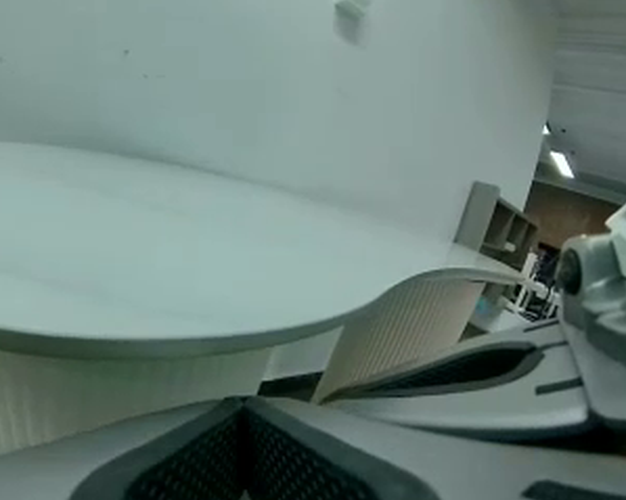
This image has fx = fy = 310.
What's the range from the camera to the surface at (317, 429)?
In this image, the depth of the surface at (317, 429) is roughly 82 mm.
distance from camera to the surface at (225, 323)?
The photo places the surface at (225, 323) at a depth of 103 mm.
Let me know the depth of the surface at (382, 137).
The depth of the surface at (382, 137) is 997 mm.
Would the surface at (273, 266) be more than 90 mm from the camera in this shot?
yes
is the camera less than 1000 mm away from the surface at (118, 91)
yes
